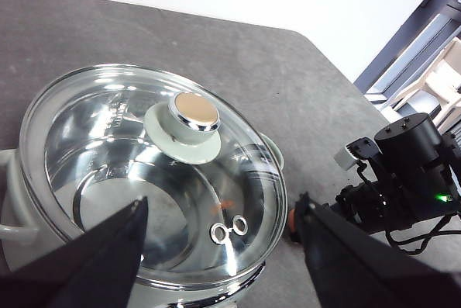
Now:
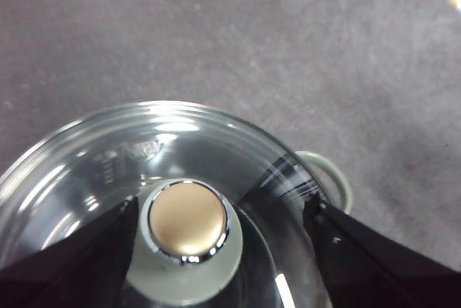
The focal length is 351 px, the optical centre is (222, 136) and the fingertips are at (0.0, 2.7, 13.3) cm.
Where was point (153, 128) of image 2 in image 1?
[163, 86]
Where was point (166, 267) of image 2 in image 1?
[175, 138]
